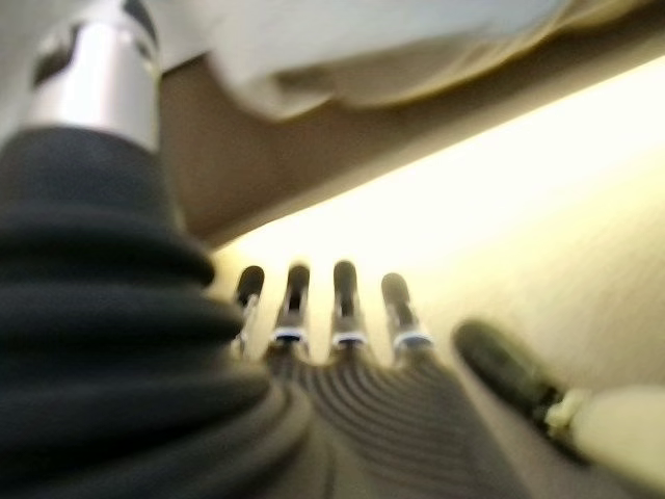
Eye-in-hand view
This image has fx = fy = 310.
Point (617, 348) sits thirty-two centimetres from the camera.
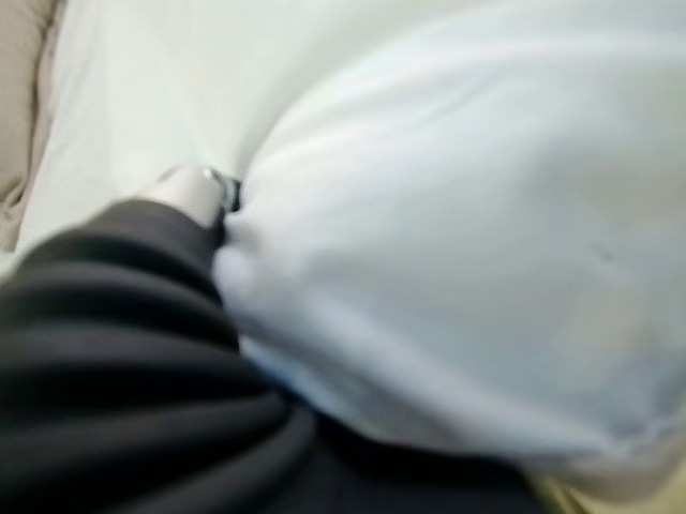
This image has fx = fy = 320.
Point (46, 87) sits forty-three centimetres from the camera.
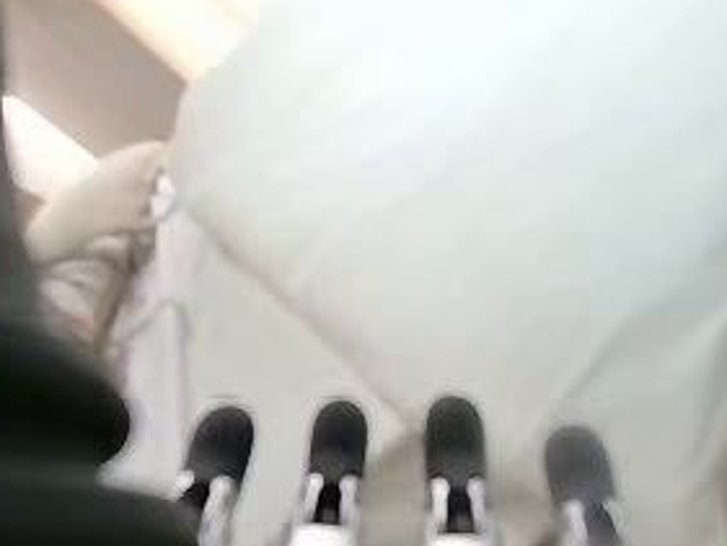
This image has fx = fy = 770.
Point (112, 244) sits one hundred forty-nine centimetres from the camera.
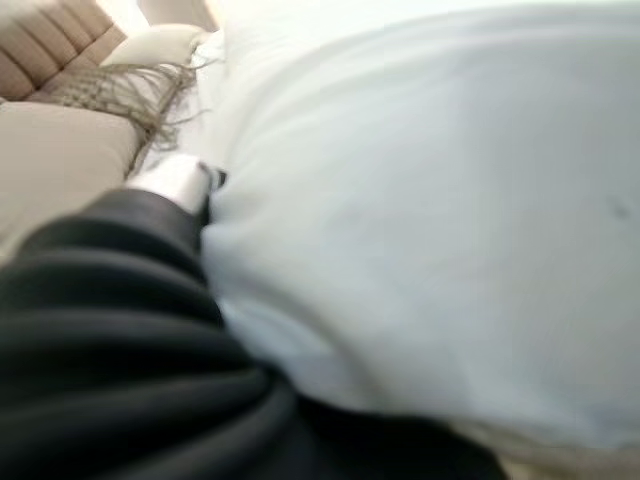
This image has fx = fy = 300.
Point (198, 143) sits seventy-two centimetres from the camera.
